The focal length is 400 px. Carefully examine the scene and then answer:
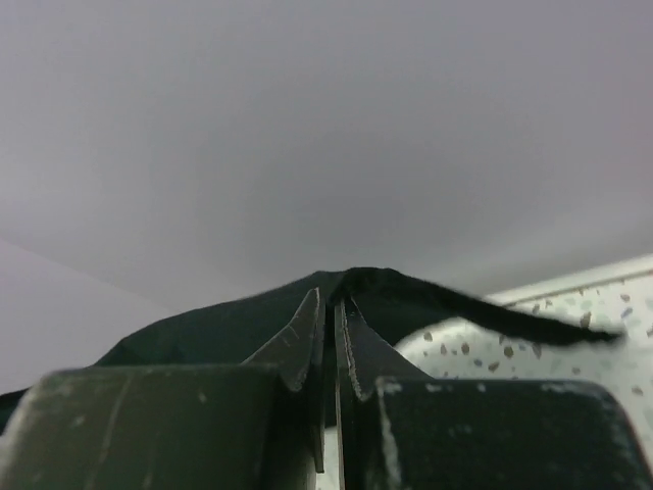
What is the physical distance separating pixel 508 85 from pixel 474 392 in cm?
37.8

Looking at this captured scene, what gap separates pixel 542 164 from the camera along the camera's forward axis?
419mm

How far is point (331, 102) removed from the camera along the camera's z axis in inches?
15.22

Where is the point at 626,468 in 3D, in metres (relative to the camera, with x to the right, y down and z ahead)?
(0.022, 0.016, 0.029)

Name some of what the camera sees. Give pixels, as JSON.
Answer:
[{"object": "black cloth", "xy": [204, 332]}]

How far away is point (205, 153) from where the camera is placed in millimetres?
469

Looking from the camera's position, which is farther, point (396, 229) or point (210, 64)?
point (396, 229)

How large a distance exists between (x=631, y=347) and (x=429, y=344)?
11.52 inches

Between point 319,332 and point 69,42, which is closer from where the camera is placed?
point 319,332

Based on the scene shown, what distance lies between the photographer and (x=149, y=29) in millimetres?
344

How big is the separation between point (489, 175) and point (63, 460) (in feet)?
1.528

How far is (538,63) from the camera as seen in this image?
0.327 meters

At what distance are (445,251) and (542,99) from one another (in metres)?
0.268

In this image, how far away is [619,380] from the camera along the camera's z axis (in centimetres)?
46.5

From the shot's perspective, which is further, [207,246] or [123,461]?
[207,246]

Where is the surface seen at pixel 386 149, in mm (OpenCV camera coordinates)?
(55, -109, 429)

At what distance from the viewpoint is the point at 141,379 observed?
0.034 metres

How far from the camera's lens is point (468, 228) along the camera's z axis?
1.735ft
